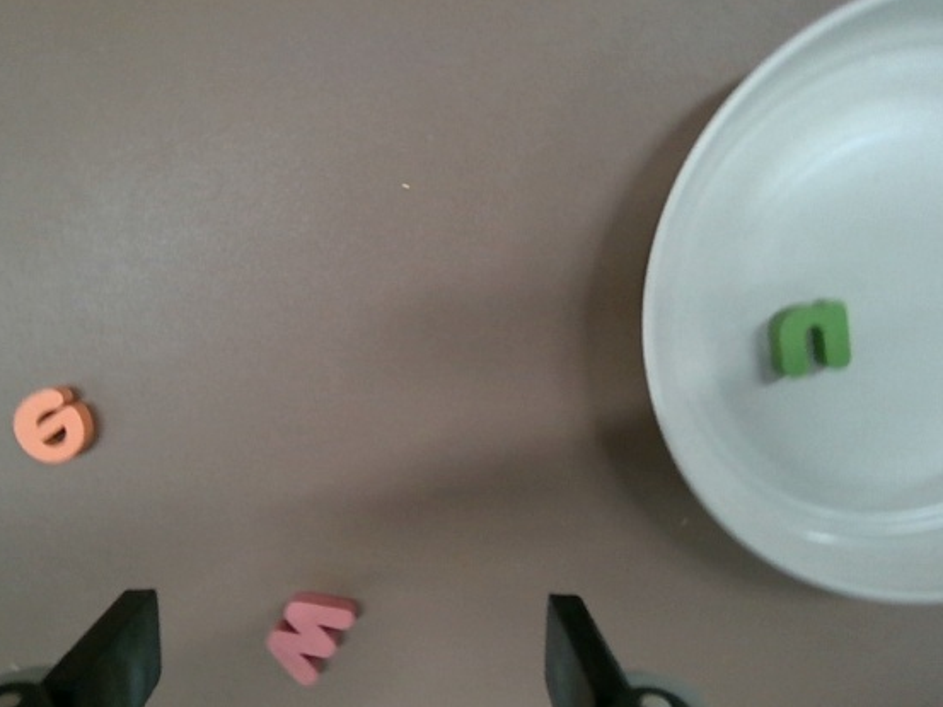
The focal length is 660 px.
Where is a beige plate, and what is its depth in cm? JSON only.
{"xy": [858, 488], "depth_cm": 23.6}
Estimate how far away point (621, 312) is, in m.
0.23
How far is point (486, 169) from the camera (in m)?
0.23
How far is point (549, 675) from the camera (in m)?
0.14
